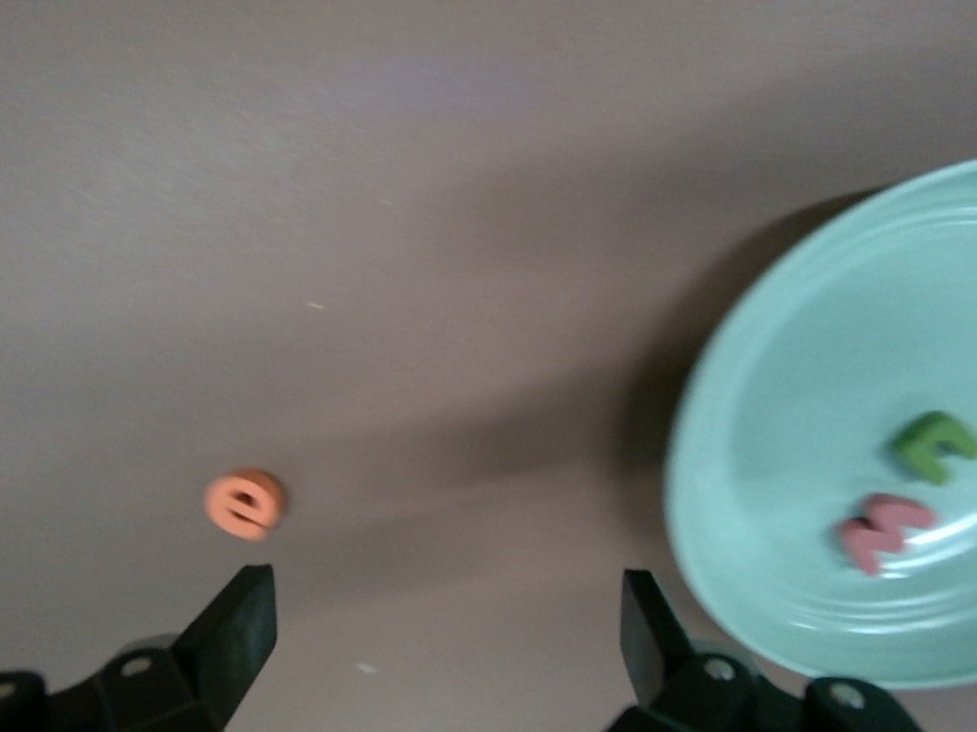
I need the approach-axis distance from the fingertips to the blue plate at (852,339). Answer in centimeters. Approx. 4.8 cm.
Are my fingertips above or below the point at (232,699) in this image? Above.
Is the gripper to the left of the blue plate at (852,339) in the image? Yes.
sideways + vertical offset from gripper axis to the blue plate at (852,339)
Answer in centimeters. 13.7 cm right, 6.5 cm up.
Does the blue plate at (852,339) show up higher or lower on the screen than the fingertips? Higher.
